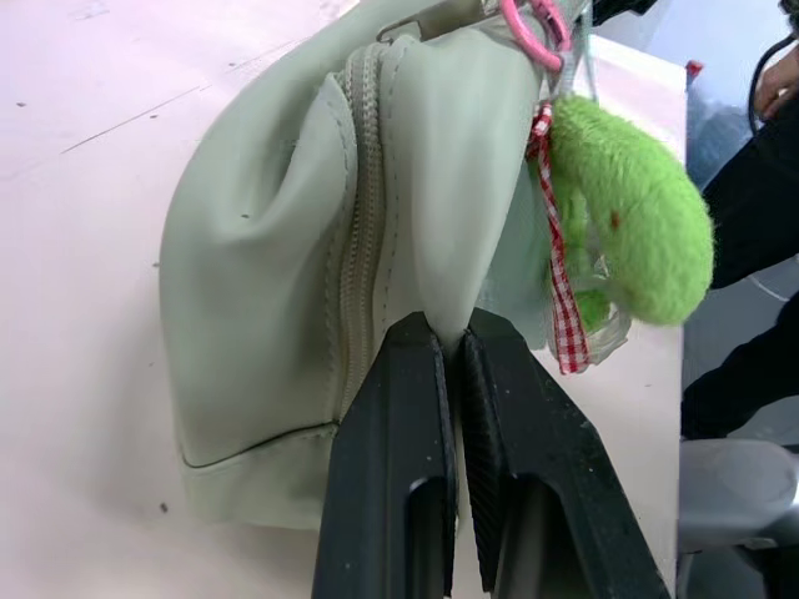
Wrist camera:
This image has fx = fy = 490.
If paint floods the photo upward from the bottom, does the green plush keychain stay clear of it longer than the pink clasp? No.
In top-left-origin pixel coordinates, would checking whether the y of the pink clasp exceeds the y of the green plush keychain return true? No.
